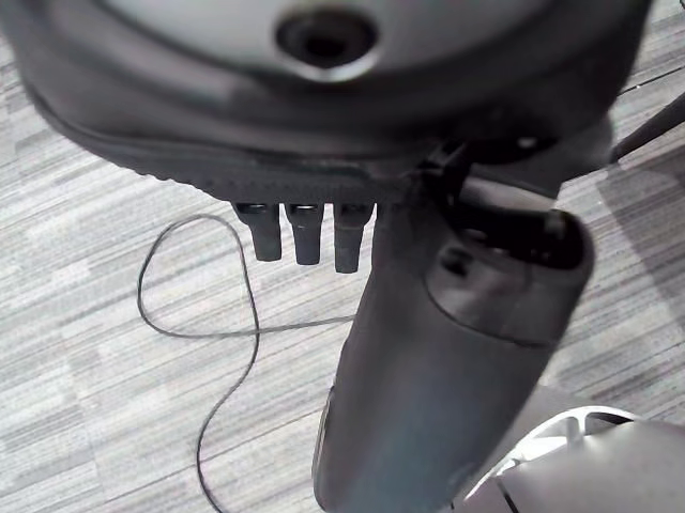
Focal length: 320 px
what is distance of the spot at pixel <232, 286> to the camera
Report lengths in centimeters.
The camera is 65.0 cm from the spot at pixel <232, 286>.
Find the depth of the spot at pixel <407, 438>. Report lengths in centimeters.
I'd estimate 8.1 cm.
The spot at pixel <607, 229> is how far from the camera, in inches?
It's about 24.2 in away.
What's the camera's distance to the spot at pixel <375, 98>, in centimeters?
4.4 cm.
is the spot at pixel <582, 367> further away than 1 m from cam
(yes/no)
no
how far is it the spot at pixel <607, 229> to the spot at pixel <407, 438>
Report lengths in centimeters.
It comes to 73.4 cm.
